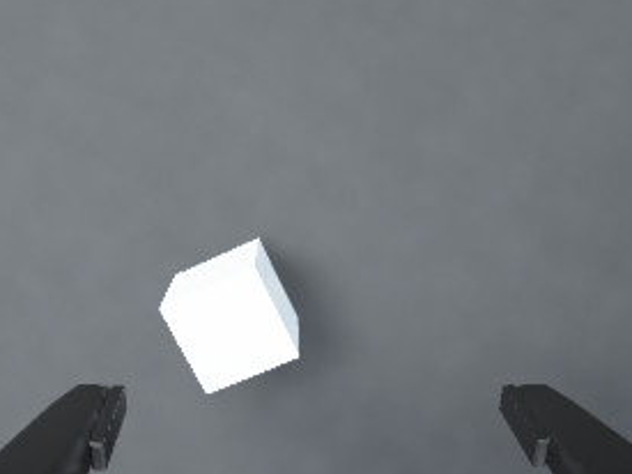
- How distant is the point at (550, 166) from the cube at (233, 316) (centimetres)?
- Straight line: 7.9 cm.
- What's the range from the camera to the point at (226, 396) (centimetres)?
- I'd say 16.6 cm.
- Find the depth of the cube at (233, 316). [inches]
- Approximately 5.5 in.
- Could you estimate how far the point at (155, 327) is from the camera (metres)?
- I'd say 0.161 m.
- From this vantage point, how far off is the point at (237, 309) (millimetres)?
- 138 mm from the camera.
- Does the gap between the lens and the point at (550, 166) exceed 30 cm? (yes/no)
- No.
